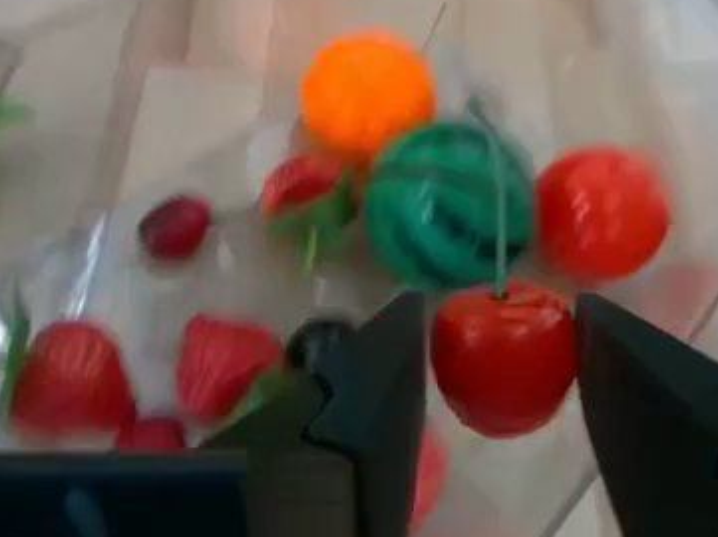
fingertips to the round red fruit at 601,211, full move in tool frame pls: Right 4.7 centimeters, then down 2.6 centimeters, then forward 12.5 centimeters
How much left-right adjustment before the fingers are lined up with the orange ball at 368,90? Left 3.7 centimeters
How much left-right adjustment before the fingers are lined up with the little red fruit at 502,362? Left 0.1 centimeters
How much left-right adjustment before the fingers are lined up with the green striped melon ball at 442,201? Left 1.1 centimeters
